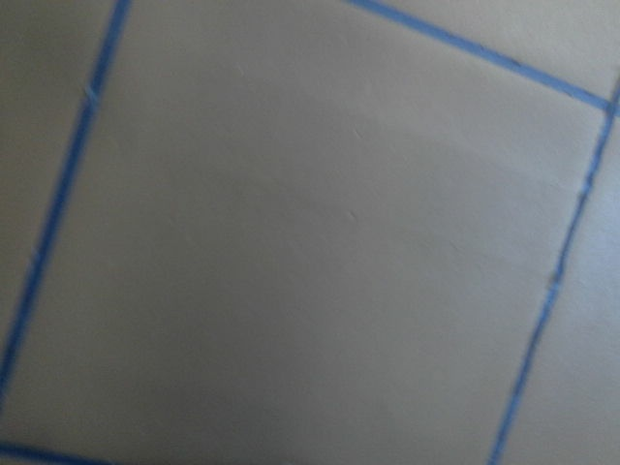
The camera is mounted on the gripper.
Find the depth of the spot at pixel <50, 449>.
0.330 m.
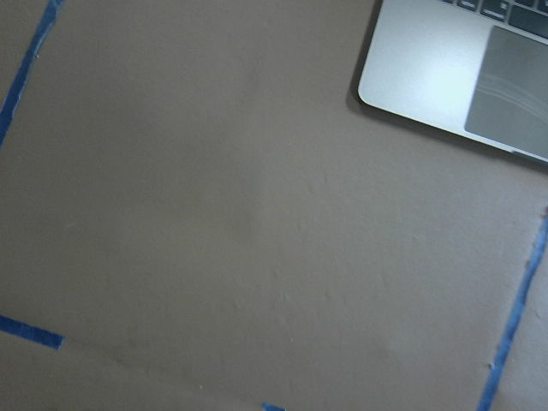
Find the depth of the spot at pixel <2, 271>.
0.267 m.
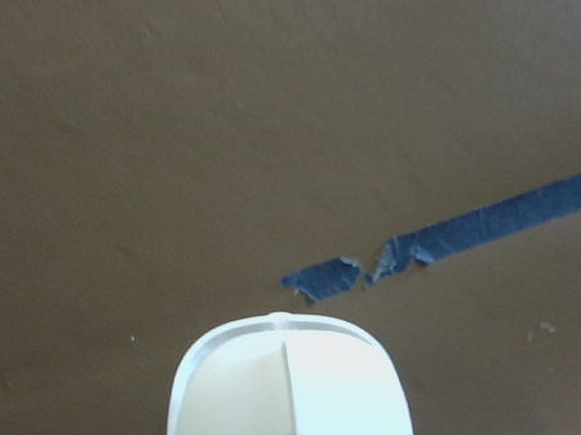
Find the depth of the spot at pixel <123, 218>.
0.164 m.
